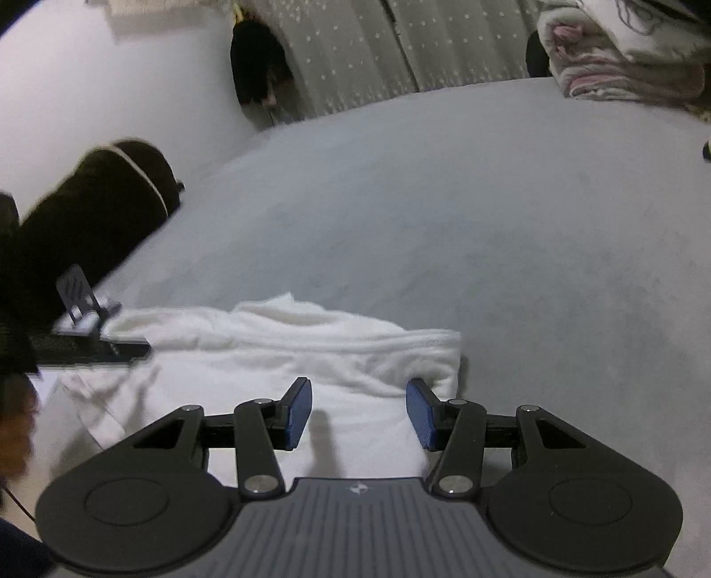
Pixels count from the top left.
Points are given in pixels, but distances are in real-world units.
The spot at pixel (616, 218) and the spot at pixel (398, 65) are 2.394 meters apart.
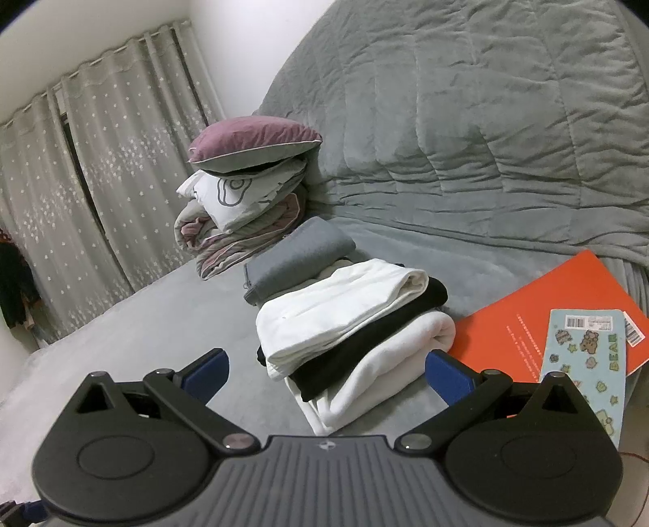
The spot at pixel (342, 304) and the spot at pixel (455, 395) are 0.219 meters apart.
